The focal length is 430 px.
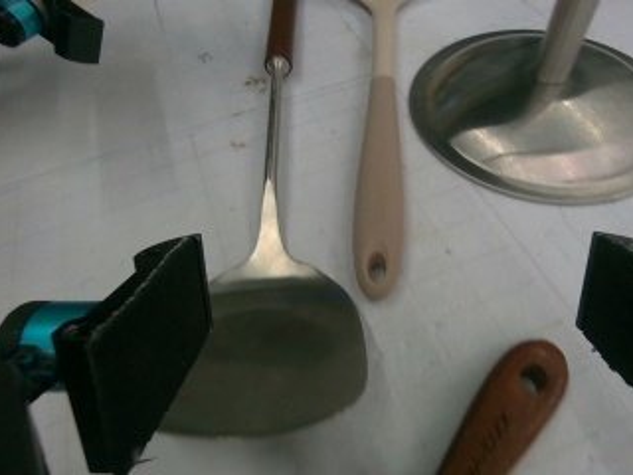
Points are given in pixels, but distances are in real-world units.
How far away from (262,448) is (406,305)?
0.252 feet

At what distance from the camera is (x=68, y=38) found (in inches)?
6.80

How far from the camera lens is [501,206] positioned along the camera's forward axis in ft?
0.655

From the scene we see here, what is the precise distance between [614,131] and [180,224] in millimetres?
226

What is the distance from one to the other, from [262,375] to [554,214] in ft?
0.489

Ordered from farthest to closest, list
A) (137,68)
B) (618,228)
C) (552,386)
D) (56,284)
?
(137,68)
(56,284)
(618,228)
(552,386)

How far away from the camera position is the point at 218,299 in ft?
0.608

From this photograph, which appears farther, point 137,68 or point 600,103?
point 137,68

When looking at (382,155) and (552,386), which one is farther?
(382,155)

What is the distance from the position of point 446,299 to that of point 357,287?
3.8 cm

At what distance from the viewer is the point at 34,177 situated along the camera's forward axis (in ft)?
0.823

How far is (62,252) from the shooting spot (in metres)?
0.217

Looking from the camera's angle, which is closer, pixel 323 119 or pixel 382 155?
pixel 382 155

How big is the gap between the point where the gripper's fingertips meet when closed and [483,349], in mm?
79

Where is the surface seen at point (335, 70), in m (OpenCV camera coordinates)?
(0.012, -0.108, 0.276)

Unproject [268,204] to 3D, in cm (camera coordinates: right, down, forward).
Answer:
(-2.3, -1.6, 21.4)

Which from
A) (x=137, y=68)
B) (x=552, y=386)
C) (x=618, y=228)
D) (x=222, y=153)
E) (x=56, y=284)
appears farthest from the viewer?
(x=137, y=68)

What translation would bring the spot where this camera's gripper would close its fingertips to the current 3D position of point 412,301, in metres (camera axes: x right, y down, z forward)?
(0.023, 0.021, 0.067)

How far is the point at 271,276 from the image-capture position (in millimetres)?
192

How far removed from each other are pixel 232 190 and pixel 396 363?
12.1 centimetres

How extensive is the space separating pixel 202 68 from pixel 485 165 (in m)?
0.197

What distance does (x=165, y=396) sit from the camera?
0.256 feet

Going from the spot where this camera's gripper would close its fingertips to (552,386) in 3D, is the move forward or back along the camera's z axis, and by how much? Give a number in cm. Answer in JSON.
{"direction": "forward", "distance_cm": 2.8}

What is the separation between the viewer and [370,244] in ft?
0.589

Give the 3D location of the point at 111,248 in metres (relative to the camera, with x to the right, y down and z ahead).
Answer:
(-0.098, 0.005, 0.214)

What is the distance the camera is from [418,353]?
0.543ft

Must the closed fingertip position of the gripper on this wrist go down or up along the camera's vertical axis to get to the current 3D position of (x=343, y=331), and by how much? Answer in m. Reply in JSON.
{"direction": "down", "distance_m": 0.032}
